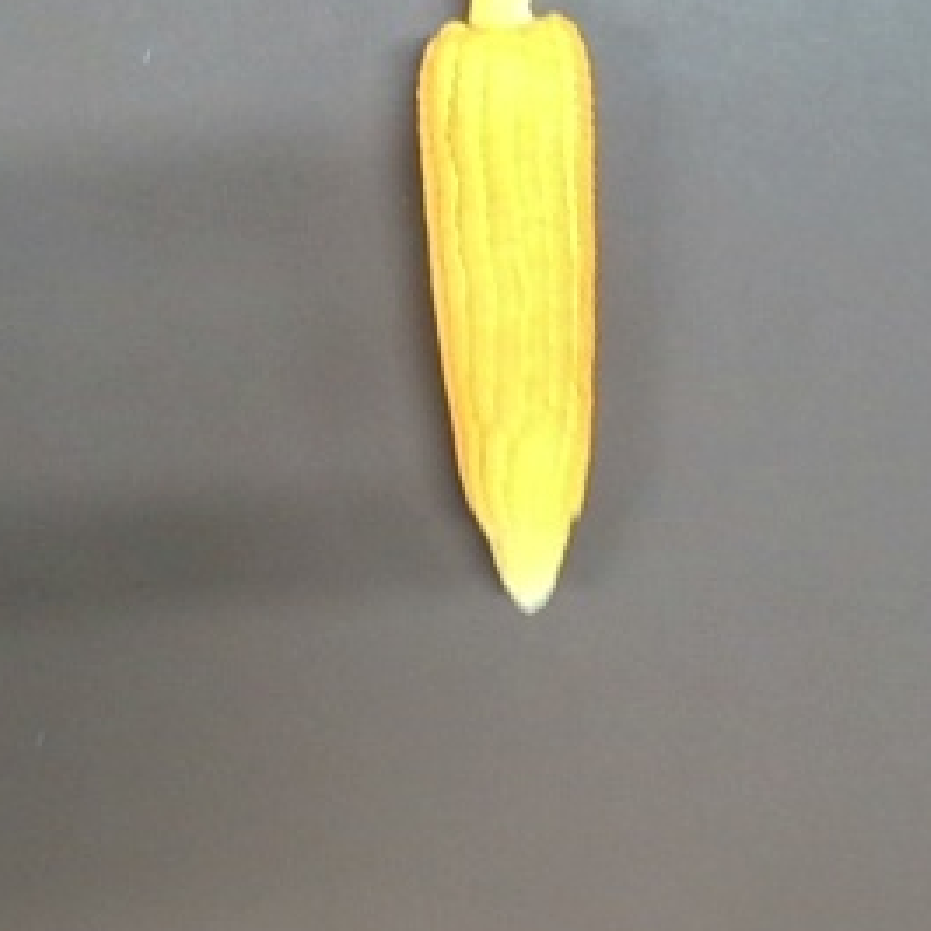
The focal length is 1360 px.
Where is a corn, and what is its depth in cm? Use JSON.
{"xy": [502, 71], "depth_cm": 36.9}
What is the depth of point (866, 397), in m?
0.438
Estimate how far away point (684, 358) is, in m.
0.434
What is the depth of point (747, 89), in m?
0.402
